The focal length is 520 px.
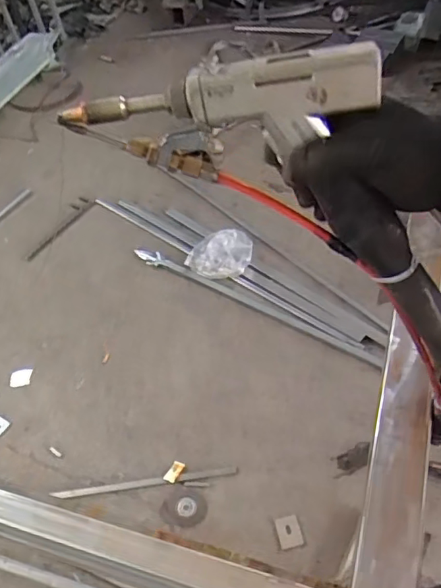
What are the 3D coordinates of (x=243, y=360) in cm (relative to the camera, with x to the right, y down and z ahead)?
(8.0, 22.9, 177.9)

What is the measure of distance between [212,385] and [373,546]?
49.12 inches

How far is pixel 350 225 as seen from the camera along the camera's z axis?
43.2cm

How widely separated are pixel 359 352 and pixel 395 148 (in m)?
1.47

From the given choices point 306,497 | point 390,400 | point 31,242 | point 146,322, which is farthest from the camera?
point 31,242

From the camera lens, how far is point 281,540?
1389 millimetres

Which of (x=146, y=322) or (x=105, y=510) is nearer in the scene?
(x=105, y=510)

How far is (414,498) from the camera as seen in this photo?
1.777ft

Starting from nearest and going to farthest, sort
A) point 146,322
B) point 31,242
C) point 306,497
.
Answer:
1. point 306,497
2. point 146,322
3. point 31,242

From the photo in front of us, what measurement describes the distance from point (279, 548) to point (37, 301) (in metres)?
1.27

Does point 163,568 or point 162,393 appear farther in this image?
point 162,393

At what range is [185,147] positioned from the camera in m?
0.42

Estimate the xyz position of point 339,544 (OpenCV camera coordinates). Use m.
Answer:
(0.320, 0.674, 1.366)

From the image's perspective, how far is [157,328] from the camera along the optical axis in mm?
1926

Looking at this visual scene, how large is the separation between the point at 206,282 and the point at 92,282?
46.6 cm

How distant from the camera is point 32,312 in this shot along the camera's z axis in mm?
2008

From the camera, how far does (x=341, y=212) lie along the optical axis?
42.3cm

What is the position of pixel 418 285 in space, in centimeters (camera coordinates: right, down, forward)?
(17.5, -0.7, 45.4)

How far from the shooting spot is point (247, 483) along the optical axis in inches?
59.19

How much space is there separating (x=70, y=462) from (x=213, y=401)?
1.585 ft

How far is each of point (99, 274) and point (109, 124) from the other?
1.75 m

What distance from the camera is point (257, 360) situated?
177.3 cm

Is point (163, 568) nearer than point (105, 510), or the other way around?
point (163, 568)
